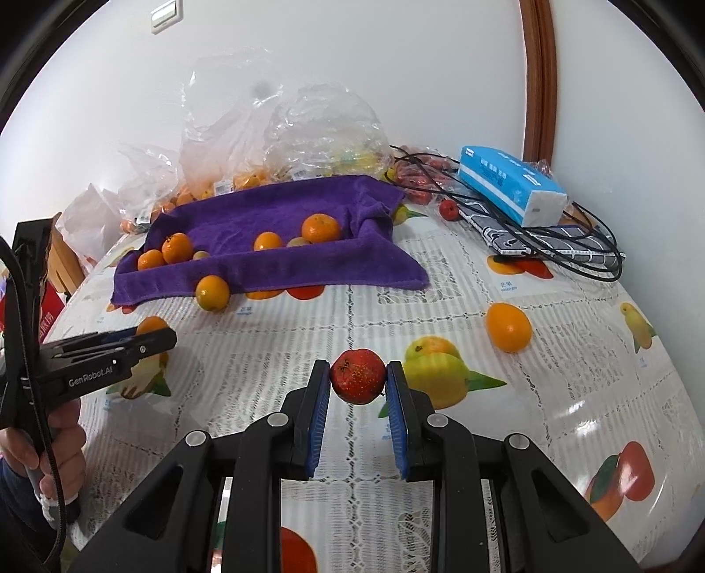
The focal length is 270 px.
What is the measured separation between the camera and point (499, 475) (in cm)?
6.1

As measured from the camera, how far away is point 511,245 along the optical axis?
0.815 ft

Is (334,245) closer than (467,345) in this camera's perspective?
No

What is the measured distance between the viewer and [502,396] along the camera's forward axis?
0.499ft

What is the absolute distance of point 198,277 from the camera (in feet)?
0.795

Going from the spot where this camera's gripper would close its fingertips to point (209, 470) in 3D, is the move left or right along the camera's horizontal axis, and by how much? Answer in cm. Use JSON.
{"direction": "left", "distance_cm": 4.4}

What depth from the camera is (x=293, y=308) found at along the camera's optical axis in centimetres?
23.4

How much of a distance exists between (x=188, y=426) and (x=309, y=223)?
22.3 cm

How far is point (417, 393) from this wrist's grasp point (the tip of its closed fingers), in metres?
0.041

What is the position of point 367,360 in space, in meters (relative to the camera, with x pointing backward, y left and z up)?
(-0.111, -0.004, -0.025)

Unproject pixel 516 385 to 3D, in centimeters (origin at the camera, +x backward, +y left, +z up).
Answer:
(-15.6, -10.9, -5.8)

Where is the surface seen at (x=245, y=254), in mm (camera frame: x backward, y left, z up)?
(-236, 105, 42)

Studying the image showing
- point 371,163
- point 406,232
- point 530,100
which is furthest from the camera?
point 530,100

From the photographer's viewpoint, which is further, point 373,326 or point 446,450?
point 373,326

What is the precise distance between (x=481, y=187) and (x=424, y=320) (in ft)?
0.816

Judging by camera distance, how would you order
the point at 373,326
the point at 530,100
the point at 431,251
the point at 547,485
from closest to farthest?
the point at 547,485 → the point at 373,326 → the point at 431,251 → the point at 530,100

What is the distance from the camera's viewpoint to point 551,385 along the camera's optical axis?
150 millimetres

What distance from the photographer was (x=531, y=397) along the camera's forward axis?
0.482ft

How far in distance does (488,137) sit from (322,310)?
547 millimetres

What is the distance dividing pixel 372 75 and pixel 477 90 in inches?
8.76

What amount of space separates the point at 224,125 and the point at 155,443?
35.6 cm

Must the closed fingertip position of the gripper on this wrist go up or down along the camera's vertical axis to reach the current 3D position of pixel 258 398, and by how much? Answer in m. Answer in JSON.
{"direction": "down", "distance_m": 0.030}

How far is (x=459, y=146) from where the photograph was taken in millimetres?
497

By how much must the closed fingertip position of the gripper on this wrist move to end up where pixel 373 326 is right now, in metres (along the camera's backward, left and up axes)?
(-0.083, -0.011, 0.016)

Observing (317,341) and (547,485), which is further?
(317,341)

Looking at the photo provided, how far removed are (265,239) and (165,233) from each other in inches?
8.93

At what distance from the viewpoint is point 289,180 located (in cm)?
41.5
